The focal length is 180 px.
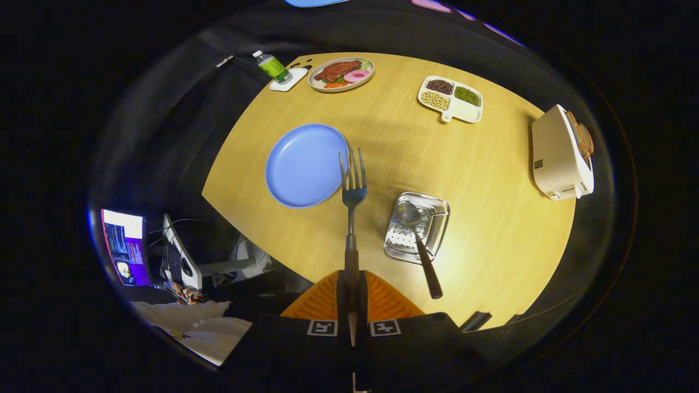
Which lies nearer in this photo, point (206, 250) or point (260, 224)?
point (260, 224)

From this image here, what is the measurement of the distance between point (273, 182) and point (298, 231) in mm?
141

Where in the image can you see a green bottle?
(273, 67)

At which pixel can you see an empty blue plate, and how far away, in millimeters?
(303, 164), 374 millimeters

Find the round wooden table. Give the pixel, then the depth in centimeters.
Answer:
(491, 218), 26.7 centimeters

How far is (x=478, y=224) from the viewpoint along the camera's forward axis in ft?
0.896

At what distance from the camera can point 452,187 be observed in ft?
0.972

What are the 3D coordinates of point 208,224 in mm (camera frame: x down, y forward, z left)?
(164, 923, 1001)

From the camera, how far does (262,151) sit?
1.378ft

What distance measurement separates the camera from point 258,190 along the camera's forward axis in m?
0.405

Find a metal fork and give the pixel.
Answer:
(352, 188)

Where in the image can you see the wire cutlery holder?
[422,228]

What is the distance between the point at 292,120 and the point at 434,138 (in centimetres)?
35.9

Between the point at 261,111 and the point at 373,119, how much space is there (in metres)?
0.384

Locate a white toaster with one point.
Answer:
(561, 153)

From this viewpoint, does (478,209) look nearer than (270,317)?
No

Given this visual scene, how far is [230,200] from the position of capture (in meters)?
0.432

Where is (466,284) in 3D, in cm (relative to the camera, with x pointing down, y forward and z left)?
(17.7, 26.0, -21.6)

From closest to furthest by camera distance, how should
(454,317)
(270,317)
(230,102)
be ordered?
(270,317) < (454,317) < (230,102)

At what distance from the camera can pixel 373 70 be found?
1.158 feet

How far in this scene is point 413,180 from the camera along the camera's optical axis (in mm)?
317

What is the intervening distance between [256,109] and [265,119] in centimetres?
10.7

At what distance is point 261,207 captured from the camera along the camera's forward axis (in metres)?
0.397
